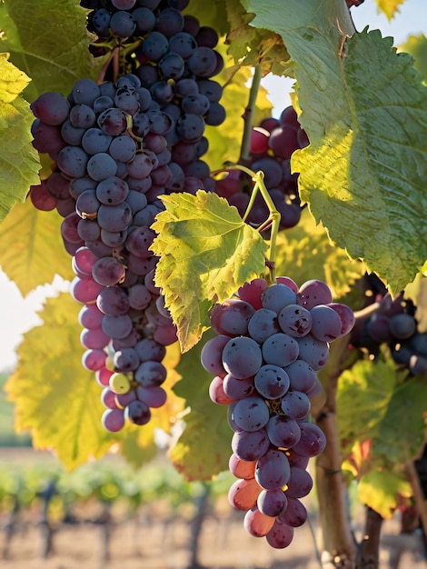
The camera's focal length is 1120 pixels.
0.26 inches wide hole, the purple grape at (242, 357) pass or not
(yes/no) no
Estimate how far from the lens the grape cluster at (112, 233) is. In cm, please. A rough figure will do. 51 centimeters
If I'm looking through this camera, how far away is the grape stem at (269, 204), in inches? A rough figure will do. 20 inches
